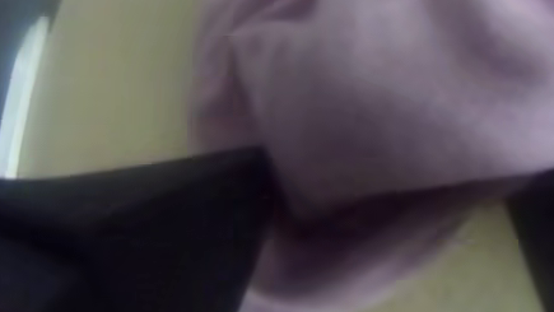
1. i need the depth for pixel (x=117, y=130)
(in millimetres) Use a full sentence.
Relative to the camera, pixel (x=117, y=130) sits at a depth of 285 millimetres.
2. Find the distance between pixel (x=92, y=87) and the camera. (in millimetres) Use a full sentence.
In camera coordinates, pixel (x=92, y=87) has a depth of 344 millimetres.
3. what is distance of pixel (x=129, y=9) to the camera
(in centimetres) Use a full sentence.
The camera is separated from pixel (x=129, y=9) by 32.3 centimetres.
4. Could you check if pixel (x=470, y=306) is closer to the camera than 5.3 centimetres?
No.
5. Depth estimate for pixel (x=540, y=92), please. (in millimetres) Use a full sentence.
From where the picture was taken, pixel (x=540, y=92) is about 69 millimetres away.
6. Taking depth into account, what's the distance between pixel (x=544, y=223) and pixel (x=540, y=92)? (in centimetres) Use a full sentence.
The direct distance between pixel (x=544, y=223) and pixel (x=540, y=92) works out to 3.0 centimetres.
